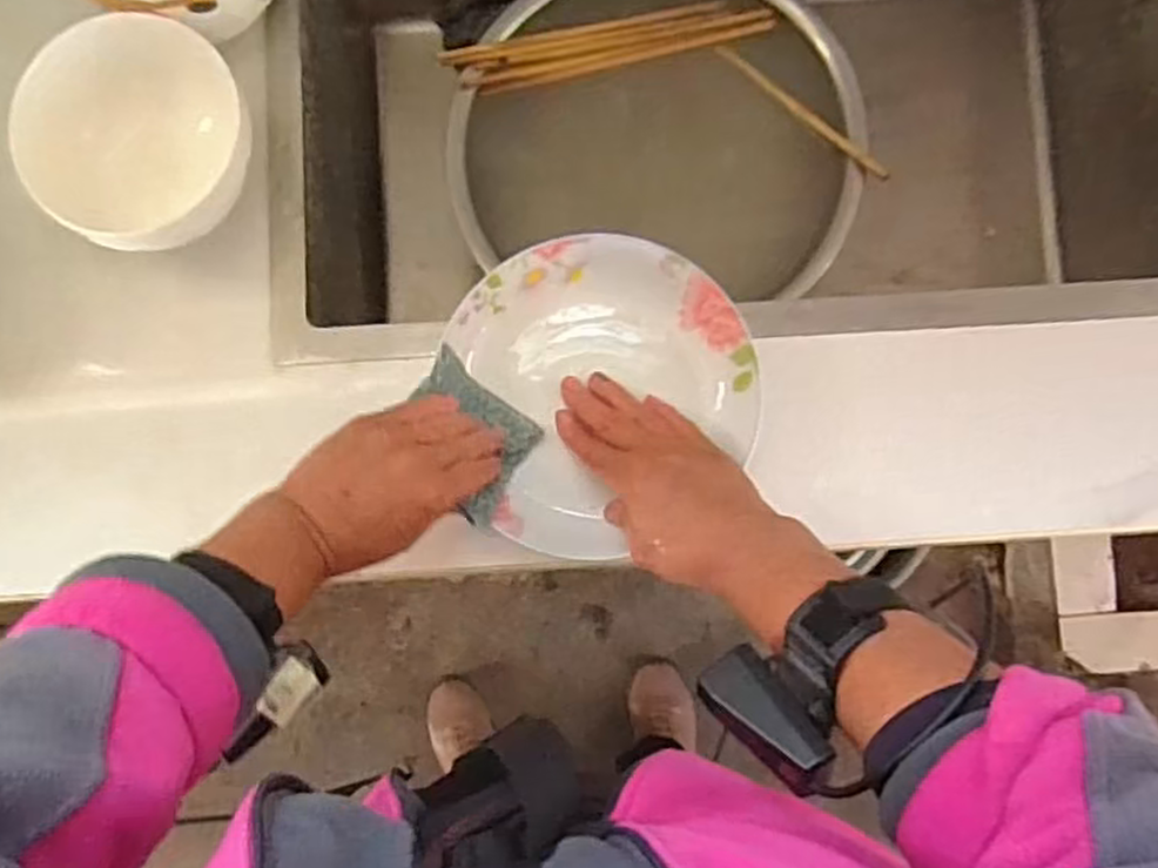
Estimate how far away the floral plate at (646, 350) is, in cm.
55.7
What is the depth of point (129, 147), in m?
0.512
